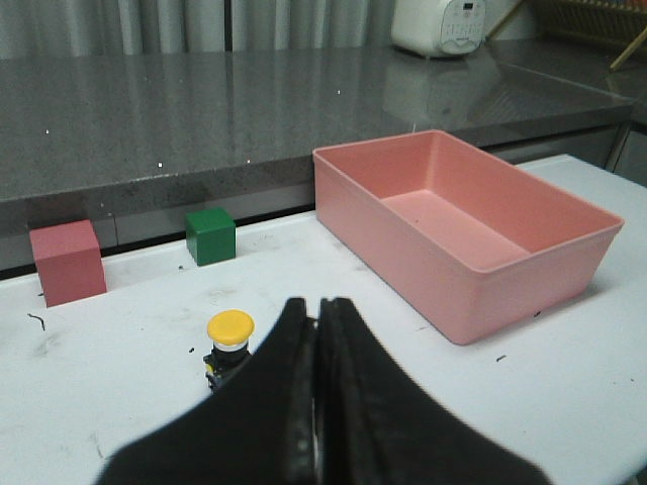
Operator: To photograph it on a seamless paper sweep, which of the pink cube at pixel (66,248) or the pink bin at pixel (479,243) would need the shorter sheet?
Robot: the pink cube
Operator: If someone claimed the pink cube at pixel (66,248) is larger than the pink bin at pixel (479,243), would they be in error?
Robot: yes
